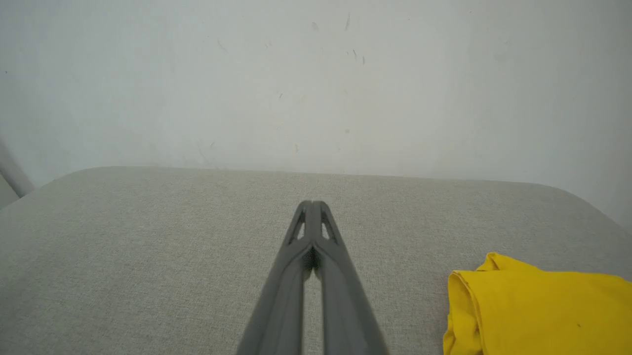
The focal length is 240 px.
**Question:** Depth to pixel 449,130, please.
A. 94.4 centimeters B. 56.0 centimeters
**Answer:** B. 56.0 centimeters

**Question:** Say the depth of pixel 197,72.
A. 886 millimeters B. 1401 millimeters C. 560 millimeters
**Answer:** C. 560 millimeters

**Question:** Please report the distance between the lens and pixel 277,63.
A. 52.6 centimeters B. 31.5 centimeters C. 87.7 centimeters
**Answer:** A. 52.6 centimeters

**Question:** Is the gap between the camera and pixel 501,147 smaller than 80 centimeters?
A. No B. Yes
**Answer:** B. Yes

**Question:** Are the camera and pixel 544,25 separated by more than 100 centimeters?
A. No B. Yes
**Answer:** A. No

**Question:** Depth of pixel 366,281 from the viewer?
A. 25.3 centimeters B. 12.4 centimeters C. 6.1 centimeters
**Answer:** A. 25.3 centimeters

